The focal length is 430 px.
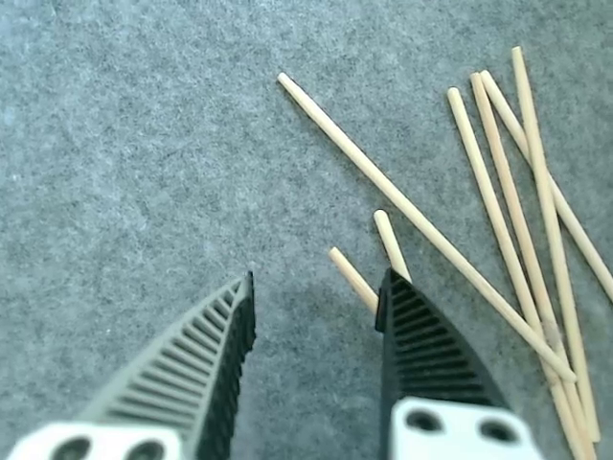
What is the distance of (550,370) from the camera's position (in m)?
0.21

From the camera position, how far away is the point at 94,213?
17.4 cm

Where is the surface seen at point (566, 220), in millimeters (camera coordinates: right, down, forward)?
(135, -6, 224)

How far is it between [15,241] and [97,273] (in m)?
0.03

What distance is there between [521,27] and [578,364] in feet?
0.60

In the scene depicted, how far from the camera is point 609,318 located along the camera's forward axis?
0.741ft

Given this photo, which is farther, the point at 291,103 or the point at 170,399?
the point at 291,103

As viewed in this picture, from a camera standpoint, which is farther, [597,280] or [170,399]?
[597,280]

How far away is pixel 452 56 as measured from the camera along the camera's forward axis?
231 millimetres

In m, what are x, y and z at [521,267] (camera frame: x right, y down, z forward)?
(0.108, 0.018, 0.218)

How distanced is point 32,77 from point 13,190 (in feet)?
0.16

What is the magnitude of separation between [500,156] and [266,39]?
13.0 centimetres

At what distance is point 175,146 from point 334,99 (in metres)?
0.08

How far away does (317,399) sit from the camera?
183mm

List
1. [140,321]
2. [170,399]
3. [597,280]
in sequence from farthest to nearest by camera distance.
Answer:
[597,280]
[140,321]
[170,399]

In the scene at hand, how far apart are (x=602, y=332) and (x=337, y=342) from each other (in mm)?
143

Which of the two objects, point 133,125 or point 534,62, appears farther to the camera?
point 534,62

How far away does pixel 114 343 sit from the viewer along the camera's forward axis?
16.7cm

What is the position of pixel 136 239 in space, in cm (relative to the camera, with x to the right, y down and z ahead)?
(-6.9, 0.3, 17.6)

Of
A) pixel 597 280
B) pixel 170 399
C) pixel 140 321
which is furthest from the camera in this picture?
pixel 597 280

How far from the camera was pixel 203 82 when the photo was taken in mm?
196

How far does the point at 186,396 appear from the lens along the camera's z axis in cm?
8.6

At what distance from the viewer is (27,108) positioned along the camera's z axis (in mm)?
176
